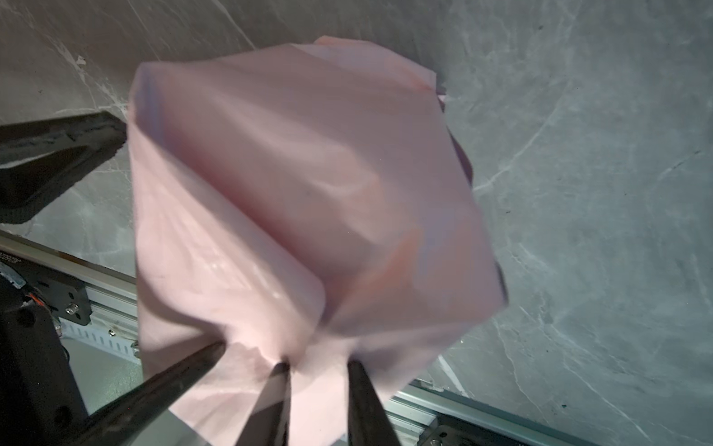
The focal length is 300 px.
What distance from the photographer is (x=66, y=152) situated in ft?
0.337

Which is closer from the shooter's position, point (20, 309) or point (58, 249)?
point (20, 309)

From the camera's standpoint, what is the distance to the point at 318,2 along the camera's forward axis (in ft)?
0.504

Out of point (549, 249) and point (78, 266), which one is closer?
point (549, 249)

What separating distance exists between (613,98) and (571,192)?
51 mm

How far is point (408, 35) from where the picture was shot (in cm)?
15.9

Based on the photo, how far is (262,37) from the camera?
0.538ft

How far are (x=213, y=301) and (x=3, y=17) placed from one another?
25.8 centimetres

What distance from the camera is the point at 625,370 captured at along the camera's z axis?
27.1cm

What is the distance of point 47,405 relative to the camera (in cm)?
10.4

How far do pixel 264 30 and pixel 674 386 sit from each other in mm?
379

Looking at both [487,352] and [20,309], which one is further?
[487,352]

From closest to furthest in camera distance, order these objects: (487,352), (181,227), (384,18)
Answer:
(181,227) → (384,18) → (487,352)

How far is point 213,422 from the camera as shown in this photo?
120 mm

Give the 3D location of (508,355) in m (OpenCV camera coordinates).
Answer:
(0.124, 0.102, 0.279)

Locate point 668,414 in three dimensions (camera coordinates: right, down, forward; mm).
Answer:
(247, 142, 291)

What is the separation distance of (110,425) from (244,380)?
41 millimetres

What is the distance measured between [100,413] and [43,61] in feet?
0.781

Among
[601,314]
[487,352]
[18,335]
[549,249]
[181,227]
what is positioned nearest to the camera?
[181,227]

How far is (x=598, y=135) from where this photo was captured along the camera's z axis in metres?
0.179

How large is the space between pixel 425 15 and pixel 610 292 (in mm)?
210

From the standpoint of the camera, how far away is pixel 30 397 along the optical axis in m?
0.100

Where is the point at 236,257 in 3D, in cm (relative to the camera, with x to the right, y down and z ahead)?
(-3.3, 0.9, 7.9)
